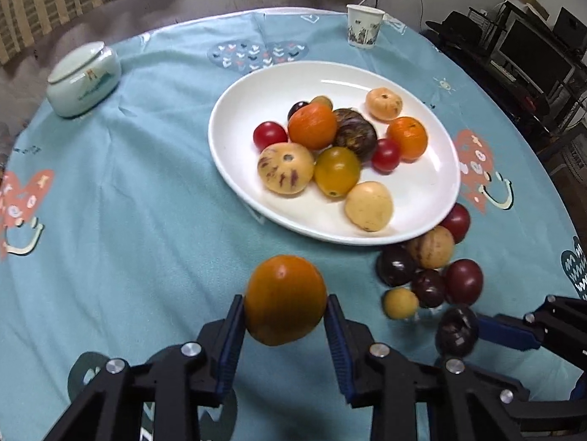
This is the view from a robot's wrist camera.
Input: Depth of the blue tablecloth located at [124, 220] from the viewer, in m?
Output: The depth is 0.205 metres.
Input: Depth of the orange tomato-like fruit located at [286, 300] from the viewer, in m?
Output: The depth is 0.102 metres.
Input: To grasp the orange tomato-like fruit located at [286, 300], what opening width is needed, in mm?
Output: My estimate is 37 millimetres.
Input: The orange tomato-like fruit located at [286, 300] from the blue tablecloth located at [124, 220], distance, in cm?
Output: Roughly 18.4 centimetres in a straight line.
